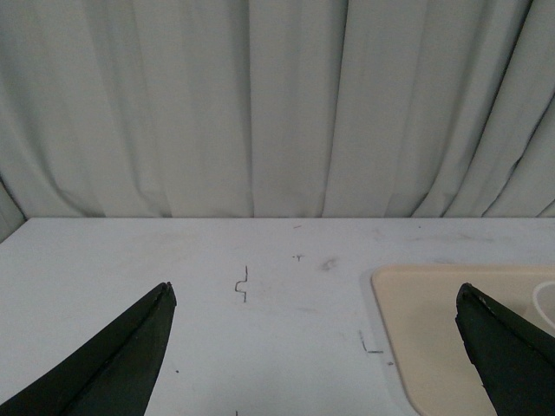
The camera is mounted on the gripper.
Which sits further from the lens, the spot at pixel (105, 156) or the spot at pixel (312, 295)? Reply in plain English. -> The spot at pixel (105, 156).
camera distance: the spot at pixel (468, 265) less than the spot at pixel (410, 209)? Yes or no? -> yes
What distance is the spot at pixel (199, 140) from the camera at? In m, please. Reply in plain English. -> Around 0.511 metres.
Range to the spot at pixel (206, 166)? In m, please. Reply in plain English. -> Estimated at 0.541 metres.
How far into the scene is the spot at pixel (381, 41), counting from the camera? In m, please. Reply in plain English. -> Roughly 0.433 metres.
